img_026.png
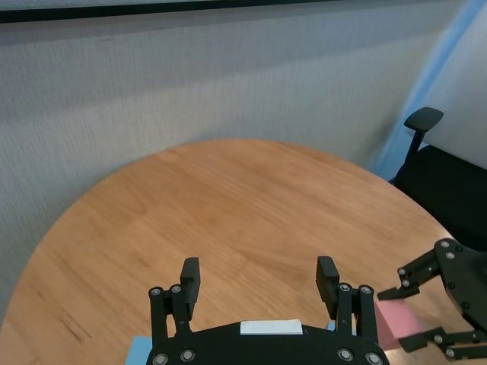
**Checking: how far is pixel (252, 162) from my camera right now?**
555 mm

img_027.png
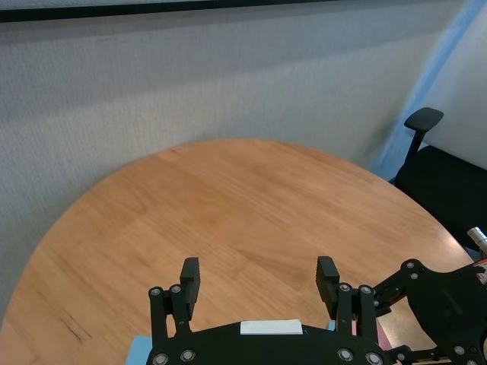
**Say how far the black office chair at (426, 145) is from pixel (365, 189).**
1008 mm

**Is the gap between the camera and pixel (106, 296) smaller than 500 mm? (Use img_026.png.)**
yep

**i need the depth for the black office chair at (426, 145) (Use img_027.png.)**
1305 mm

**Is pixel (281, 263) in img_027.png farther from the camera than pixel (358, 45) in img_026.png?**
nope

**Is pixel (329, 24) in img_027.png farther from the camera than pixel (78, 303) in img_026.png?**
yep

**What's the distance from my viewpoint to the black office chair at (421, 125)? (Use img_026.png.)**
1088 mm

